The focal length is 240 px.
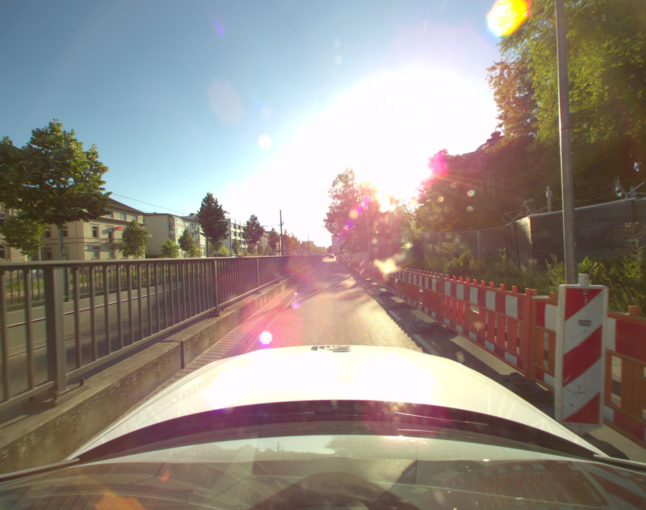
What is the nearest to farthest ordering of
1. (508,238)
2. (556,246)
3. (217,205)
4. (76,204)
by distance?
(556,246) < (76,204) < (508,238) < (217,205)

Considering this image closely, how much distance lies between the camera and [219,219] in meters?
18.7

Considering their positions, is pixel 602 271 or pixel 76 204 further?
pixel 76 204

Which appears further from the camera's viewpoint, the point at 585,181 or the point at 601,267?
the point at 585,181

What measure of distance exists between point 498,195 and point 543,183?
92.6ft

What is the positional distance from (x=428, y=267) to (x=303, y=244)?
65083 mm

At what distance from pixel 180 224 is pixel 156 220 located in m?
5.19

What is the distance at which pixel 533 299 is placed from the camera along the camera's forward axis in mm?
5840

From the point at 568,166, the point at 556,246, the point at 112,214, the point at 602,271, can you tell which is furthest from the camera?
the point at 112,214

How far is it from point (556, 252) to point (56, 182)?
15.1 m

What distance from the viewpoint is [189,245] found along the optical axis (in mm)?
37857

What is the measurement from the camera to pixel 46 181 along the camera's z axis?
24.6ft

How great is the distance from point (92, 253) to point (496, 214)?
2459 inches

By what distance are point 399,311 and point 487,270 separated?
489 cm

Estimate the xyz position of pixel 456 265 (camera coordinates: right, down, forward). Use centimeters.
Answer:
(523, 49, 978)

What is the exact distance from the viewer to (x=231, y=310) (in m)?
4.57

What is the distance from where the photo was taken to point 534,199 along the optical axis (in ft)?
137

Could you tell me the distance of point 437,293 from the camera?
16.3 feet

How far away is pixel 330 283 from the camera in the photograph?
44.0 feet

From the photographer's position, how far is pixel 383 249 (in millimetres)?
28646

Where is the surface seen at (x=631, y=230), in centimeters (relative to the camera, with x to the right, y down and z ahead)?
(646, -49, 514)

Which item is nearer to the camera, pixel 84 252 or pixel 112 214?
pixel 112 214

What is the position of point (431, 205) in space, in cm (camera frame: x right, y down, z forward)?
(1488, -690, 3477)
